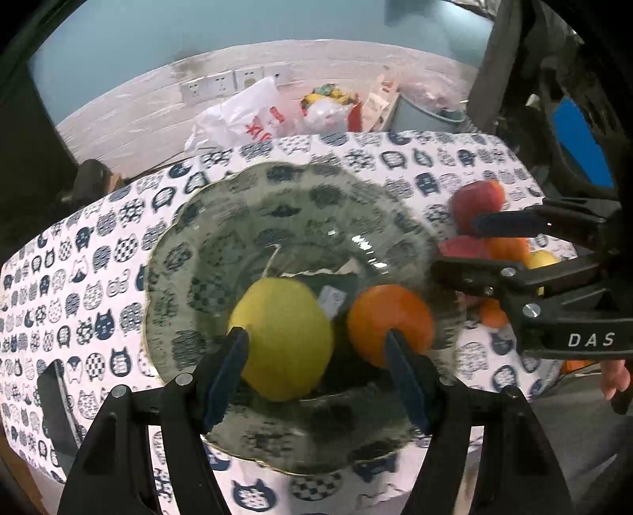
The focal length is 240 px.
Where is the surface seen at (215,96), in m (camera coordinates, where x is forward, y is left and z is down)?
(0.573, 0.310, -0.531)

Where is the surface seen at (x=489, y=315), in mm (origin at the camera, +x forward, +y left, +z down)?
(199, -180, 49)

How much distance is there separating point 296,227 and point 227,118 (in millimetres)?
507

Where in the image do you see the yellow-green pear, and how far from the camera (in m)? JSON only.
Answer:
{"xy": [283, 337], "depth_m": 0.127}

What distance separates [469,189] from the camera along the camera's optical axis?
23.9cm

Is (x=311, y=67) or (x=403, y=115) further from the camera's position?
(x=403, y=115)

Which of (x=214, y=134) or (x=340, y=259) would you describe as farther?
(x=214, y=134)

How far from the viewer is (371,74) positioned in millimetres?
615

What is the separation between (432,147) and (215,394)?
395 millimetres

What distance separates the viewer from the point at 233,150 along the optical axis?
0.27 metres

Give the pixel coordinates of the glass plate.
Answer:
(277, 206)

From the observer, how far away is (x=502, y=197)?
0.845ft

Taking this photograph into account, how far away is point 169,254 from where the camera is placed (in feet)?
0.60

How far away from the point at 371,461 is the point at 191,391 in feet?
0.54

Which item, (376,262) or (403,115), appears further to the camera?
(403,115)

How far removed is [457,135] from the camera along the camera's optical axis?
0.33m

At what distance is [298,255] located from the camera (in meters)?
0.23

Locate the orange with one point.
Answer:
(389, 323)

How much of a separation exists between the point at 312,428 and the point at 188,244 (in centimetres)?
19.0

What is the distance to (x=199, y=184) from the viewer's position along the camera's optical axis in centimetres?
23.3
